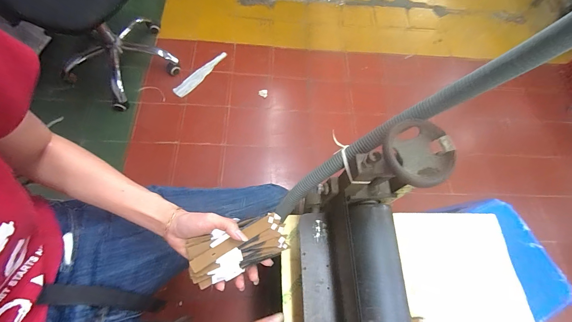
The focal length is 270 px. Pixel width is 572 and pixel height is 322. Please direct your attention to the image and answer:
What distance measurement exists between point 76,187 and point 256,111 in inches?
36.63

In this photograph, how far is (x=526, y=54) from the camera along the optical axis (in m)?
0.222

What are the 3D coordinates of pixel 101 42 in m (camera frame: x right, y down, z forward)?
(-0.778, -0.501, 1.121)

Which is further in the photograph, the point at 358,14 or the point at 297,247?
the point at 358,14

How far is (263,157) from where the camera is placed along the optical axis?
3.842 feet

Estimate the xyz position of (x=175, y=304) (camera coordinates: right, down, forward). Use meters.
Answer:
(-0.385, 0.497, 0.923)

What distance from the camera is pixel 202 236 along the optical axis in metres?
0.370

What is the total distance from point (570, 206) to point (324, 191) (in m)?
1.342

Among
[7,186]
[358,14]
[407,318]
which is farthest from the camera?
[358,14]

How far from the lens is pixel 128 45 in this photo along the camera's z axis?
1151 millimetres

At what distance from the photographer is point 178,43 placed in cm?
133.9

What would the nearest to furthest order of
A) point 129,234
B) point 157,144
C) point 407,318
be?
1. point 407,318
2. point 129,234
3. point 157,144

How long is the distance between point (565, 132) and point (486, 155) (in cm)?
38.6

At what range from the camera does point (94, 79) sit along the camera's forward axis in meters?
1.179

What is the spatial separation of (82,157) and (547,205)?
1606mm

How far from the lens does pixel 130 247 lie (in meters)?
0.420

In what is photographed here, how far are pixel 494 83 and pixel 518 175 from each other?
4.173 feet

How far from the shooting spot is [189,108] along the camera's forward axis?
122.3cm

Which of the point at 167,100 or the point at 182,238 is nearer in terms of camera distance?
the point at 182,238

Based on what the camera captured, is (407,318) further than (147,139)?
No

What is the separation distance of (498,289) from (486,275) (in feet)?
0.110

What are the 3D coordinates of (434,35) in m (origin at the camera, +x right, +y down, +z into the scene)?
(0.792, -0.670, 1.417)

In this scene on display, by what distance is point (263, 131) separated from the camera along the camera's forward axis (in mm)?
1209
